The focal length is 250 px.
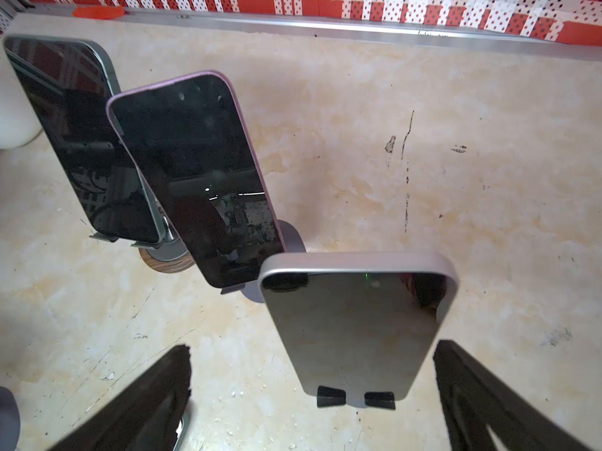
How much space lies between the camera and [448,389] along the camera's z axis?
0.283 ft

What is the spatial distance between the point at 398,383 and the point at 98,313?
0.327 meters

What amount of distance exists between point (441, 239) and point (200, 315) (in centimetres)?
26.8

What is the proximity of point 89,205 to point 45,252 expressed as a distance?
0.180m

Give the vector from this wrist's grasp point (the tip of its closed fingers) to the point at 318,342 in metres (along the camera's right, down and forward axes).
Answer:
(0.004, 0.004, 0.029)

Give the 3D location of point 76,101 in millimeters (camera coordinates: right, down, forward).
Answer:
(-157, -81, 182)

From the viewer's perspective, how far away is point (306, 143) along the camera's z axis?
31.9 cm

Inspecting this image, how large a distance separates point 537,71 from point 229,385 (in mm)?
485

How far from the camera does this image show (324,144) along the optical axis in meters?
0.315

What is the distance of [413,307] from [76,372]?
36.4 cm

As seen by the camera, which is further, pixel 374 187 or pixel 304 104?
pixel 304 104

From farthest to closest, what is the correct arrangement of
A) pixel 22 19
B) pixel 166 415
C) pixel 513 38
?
pixel 22 19 > pixel 513 38 > pixel 166 415

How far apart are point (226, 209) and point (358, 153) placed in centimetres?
18.6

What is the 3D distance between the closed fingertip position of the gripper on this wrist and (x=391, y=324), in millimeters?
37

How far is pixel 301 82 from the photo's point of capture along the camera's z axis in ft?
1.141

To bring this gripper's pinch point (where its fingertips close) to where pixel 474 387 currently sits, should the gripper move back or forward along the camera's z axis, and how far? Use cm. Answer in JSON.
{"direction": "back", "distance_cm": 2.4}

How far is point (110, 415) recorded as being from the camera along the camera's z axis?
66 millimetres

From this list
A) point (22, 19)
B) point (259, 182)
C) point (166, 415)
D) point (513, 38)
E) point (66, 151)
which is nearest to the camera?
point (166, 415)

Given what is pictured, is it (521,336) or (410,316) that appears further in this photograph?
(521,336)

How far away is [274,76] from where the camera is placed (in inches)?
14.11

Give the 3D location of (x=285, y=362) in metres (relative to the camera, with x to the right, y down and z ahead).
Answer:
(-0.015, 0.126, 0.253)

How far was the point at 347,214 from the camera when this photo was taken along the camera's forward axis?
0.285 metres

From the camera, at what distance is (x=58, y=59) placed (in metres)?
0.169

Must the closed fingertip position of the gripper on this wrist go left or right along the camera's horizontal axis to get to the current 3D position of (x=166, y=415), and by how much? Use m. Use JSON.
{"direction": "left", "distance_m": 0.049}

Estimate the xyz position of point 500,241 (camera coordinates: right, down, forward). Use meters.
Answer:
(0.204, 0.015, 0.249)

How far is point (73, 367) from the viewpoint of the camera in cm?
28.9

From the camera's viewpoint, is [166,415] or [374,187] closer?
[166,415]
